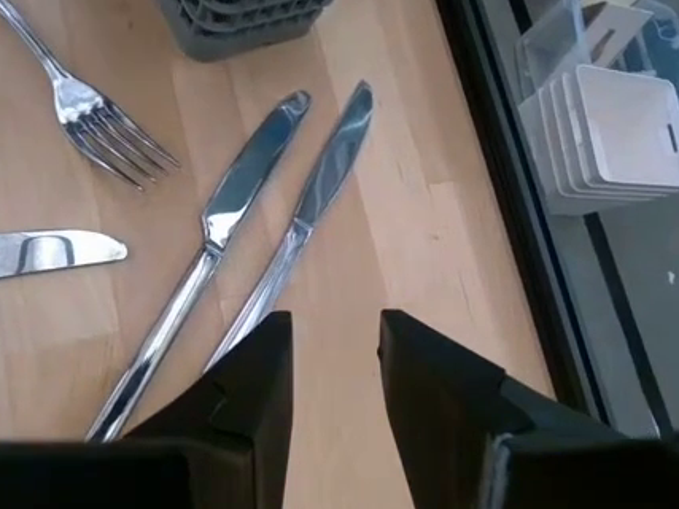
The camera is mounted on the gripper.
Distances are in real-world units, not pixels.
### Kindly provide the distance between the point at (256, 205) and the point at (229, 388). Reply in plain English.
The Euclidean distance from the point at (256, 205) to the point at (229, 388) measures 0.203 metres.

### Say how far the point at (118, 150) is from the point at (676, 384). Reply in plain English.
The straight-line distance between the point at (118, 150) and the point at (676, 384) is 1.951 metres.

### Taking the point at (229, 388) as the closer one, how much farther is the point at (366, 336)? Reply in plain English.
The offset in depth of the point at (366, 336) relative to the point at (229, 388) is 0.208 metres.

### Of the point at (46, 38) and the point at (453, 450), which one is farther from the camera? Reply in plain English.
Of the point at (453, 450) and the point at (46, 38), the more distant from the viewpoint is the point at (46, 38).

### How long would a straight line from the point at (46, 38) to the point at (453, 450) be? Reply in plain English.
The distance separating the point at (46, 38) and the point at (453, 450) is roughly 0.260 metres.

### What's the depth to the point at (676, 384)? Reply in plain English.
In camera coordinates, the point at (676, 384) has a depth of 1.737 metres.

